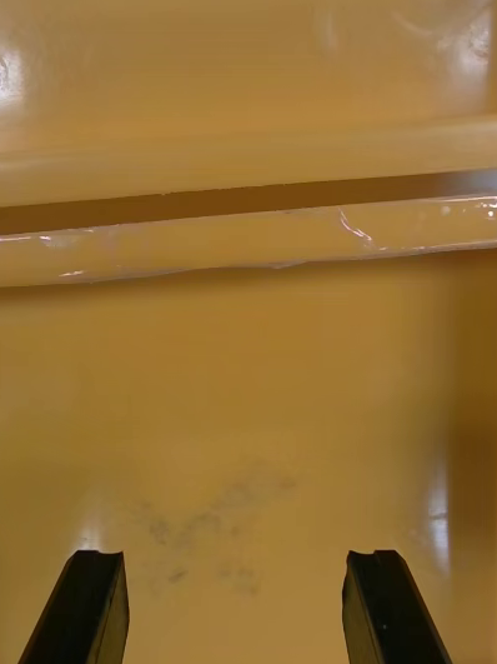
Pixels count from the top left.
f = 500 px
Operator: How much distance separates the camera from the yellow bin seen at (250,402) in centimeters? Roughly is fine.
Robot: 23
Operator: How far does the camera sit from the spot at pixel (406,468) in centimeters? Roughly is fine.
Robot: 24
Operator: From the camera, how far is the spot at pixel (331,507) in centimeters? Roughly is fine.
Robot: 24
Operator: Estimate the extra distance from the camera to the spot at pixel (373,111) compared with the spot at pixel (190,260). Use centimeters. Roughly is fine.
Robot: 5
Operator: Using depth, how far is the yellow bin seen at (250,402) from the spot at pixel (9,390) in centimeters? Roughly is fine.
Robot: 11
